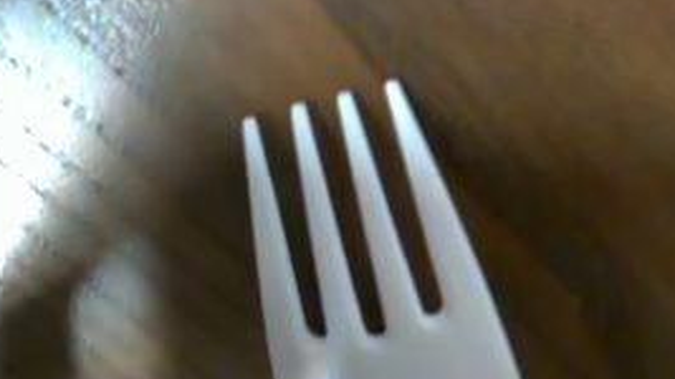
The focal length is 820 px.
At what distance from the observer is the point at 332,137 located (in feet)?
0.294

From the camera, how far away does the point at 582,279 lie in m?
0.095

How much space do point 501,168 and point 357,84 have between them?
0.060 ft

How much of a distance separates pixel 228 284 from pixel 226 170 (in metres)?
0.014

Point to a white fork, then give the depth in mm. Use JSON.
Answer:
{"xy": [380, 362], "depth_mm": 96}

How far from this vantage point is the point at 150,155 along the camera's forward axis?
3.58 inches

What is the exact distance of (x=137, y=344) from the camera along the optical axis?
3.92 inches

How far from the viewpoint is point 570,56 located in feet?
0.283

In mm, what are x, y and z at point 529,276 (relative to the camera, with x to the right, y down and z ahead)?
(21, 10, 95)

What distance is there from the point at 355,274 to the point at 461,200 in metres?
0.015

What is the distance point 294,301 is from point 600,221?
35 mm

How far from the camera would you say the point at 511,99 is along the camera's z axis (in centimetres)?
8.8

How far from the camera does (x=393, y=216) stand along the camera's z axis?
0.092m

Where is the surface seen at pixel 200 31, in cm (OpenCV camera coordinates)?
(-1.5, -1.7, 8.6)

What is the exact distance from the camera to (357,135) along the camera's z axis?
8.9 centimetres
